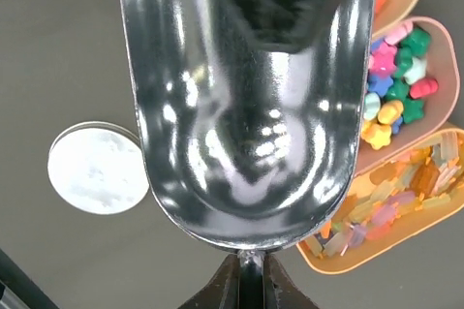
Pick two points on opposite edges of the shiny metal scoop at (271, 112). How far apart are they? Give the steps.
Real size ≈ 6.1 cm
Endpoints: (137, 112), (359, 112)
Size in pixels = 359 - 137 = 222 px
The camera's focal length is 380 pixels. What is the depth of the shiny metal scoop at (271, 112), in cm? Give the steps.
Depth = focal length × real size / size in pixels = 380 × 6.1 / 222 = 10.4 cm
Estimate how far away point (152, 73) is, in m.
0.097
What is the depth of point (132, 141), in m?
0.314
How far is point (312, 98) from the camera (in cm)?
10.0
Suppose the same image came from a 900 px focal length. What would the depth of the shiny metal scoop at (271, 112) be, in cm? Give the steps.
Depth = focal length × real size / size in pixels = 900 × 6.1 / 222 = 24.7 cm
